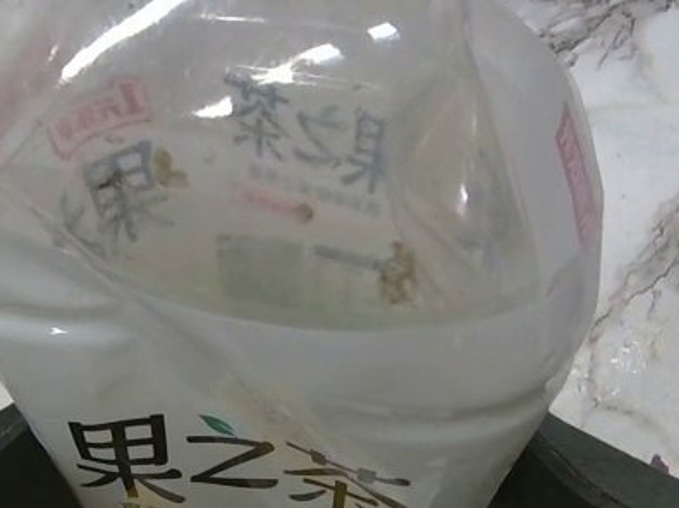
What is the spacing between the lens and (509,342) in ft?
0.248

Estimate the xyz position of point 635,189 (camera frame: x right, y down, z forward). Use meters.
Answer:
(0.144, -0.031, 0.336)

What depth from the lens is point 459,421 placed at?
8.1 cm

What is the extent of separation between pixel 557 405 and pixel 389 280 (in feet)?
0.787

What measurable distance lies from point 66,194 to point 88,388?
26 mm

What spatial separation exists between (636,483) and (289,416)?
4.4 cm

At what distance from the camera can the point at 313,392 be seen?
7.8 cm

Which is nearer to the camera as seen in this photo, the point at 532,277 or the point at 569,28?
the point at 532,277

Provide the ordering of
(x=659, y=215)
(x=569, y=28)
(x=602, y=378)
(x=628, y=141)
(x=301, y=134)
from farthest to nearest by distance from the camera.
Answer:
1. (x=569, y=28)
2. (x=628, y=141)
3. (x=659, y=215)
4. (x=602, y=378)
5. (x=301, y=134)

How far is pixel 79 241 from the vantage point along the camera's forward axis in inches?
2.94

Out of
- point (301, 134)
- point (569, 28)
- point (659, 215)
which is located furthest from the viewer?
point (569, 28)

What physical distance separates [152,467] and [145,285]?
34 millimetres

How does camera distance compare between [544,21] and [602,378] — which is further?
[544,21]

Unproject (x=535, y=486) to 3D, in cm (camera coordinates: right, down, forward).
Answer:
(2.8, 3.3, 9.5)

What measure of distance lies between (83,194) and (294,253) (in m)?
0.024

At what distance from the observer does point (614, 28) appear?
0.389 m

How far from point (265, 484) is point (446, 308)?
40 millimetres

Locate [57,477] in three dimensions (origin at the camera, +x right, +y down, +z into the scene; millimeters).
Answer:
(-48, 38, 111)

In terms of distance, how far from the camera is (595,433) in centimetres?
28.1

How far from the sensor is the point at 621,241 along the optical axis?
32.4cm

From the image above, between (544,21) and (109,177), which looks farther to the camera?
(544,21)

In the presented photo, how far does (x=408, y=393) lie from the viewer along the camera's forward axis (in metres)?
0.077

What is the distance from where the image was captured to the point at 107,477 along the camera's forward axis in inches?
3.89
